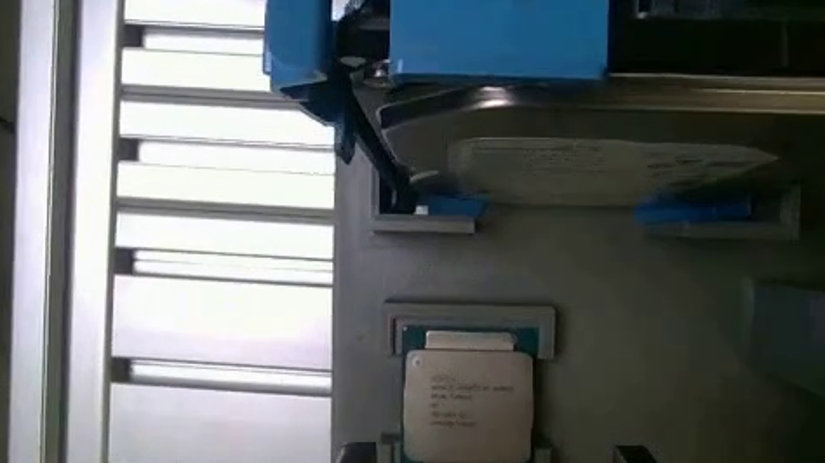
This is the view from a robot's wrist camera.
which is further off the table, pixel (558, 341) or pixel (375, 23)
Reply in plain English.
The one that's higher is pixel (375, 23).
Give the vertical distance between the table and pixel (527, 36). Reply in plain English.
Relative to the table, the height of pixel (527, 36) is 15.7 cm.
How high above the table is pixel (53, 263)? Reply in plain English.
Relative to the table, the height of pixel (53, 263) is 0.0 cm.
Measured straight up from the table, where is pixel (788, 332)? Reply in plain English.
Measured up from the table, pixel (788, 332) is at 2.5 cm.
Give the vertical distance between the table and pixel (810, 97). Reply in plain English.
Pixel (810, 97) is 14.6 cm above the table.
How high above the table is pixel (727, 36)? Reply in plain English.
Measured up from the table, pixel (727, 36) is at 15.0 cm.
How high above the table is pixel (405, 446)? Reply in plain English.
Pixel (405, 446) is 1.6 cm above the table.
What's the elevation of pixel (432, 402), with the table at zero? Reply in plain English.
Pixel (432, 402) is 1.6 cm above the table.
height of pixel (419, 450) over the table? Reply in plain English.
Relative to the table, the height of pixel (419, 450) is 1.6 cm.
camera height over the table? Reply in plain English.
The lens's height over the table is 23.8 cm.
